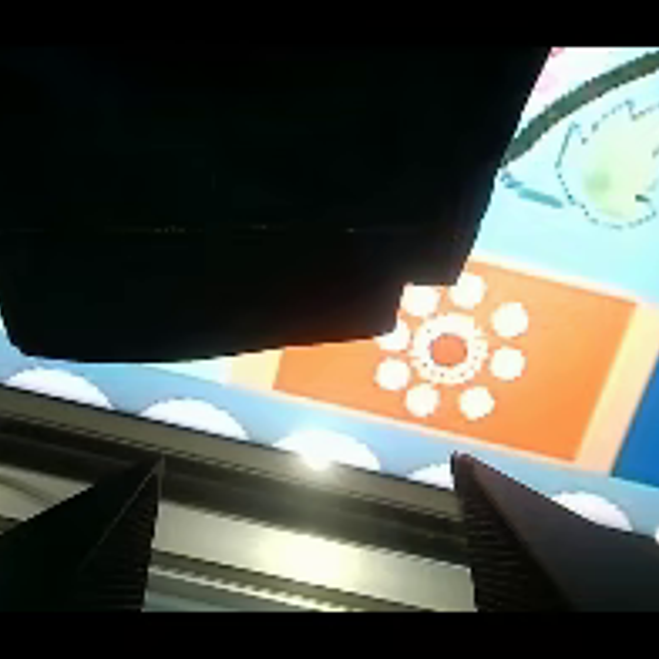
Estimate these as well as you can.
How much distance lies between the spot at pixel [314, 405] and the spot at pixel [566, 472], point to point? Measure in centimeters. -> 11 centimeters
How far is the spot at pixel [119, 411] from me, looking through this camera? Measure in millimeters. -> 336 millimeters
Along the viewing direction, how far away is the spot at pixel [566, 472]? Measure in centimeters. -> 34 centimeters
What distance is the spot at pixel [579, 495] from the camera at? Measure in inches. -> 14 inches
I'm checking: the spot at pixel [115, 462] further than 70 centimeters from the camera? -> no
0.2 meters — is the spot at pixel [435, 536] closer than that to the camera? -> no
